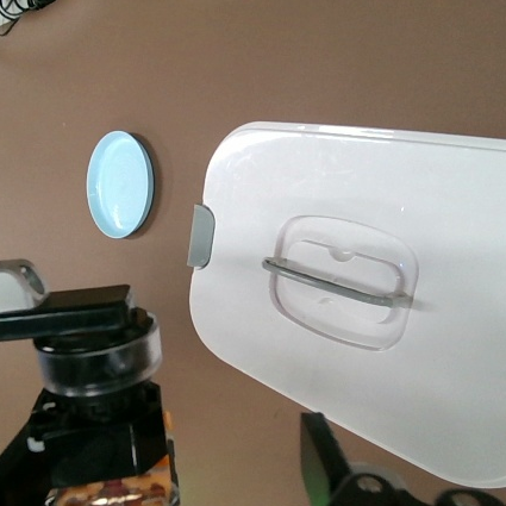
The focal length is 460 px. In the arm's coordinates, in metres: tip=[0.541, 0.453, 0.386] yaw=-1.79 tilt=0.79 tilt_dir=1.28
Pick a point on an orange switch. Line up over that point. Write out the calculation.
Orange switch: at (111, 503)
Spot straight below the gripper: (422, 321)
Error right in the picture ≈ 0.026 m, ignoring height (the point only appears left of the landing spot because of the viewpoint)
Error up in the picture ≈ 0.002 m
Picture right, in the arm's axes = (cos(yaw), sin(yaw)) = (cos(-1.79), sin(-1.79)) = (-0.217, -0.976)
Picture up, in the arm's axes = (-sin(yaw), cos(yaw)) = (0.976, -0.217)
Move = error right × picture right + error up × picture up = 0.026 × (-0.217, -0.976) + 0.002 × (0.976, -0.217) = (-0.004, -0.026) m
Target = tip + move = (0.541, 0.453) + (-0.004, -0.026) = (0.537, 0.427) m
Distance to move = √((-0.004)² + (-0.026)²) = 0.026 m
Lined up to begin with (within 0.02 m)? 0.026 ≥ 0.02, so no
